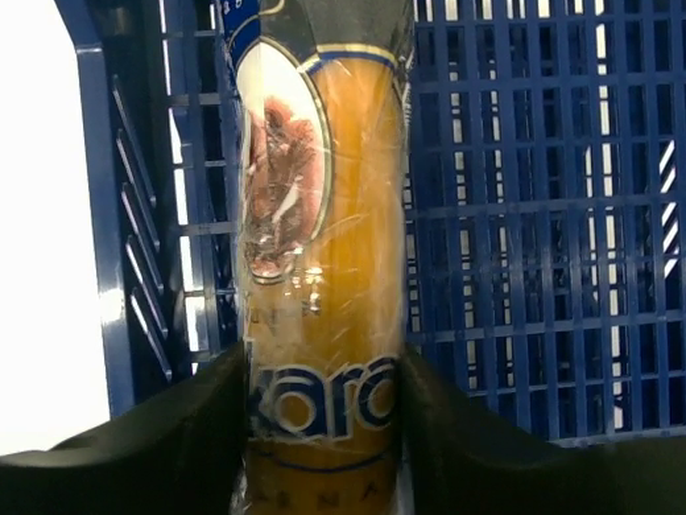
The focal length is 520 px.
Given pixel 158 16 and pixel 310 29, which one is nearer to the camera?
pixel 310 29

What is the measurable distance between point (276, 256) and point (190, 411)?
0.120 ft

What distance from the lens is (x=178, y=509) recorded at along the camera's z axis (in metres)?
0.080

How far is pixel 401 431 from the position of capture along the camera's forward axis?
0.401 feet

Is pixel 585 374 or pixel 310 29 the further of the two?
pixel 585 374

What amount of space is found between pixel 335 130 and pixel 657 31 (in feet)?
0.506

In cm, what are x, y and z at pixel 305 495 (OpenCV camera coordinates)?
(-0.8, 5.3, 11.2)

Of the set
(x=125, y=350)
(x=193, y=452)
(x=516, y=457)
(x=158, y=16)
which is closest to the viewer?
(x=516, y=457)

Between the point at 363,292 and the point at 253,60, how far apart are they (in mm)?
54

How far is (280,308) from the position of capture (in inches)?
4.36

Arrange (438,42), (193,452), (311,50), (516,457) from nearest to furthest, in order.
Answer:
(516,457) < (193,452) < (311,50) < (438,42)

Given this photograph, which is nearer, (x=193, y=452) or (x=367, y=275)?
(x=193, y=452)

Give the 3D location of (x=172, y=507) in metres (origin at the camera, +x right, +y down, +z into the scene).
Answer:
(-0.026, 0.039, 0.078)

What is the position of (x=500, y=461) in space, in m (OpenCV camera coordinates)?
(0.019, 0.025, 0.062)

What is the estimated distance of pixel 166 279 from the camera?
16.2 cm

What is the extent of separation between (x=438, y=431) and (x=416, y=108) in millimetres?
130

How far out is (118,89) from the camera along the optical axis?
0.439 ft

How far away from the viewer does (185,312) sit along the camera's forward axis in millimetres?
166

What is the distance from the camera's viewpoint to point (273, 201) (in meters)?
0.111

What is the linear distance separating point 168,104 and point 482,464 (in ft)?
0.477

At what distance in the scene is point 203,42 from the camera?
0.168 metres

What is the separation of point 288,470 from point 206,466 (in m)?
0.022

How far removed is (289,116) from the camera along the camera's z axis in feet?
0.359
